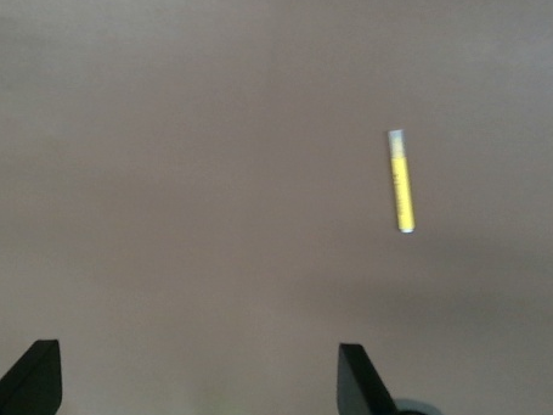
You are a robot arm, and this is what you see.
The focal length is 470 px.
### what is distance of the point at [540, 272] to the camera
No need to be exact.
approximately 648 mm

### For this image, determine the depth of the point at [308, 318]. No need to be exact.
approximately 671 mm

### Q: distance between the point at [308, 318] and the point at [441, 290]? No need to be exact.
approximately 183 mm

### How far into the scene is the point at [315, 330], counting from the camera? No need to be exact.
approximately 676 mm

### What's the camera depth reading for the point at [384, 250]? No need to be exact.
approximately 644 mm

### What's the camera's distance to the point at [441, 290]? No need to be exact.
approximately 656 mm

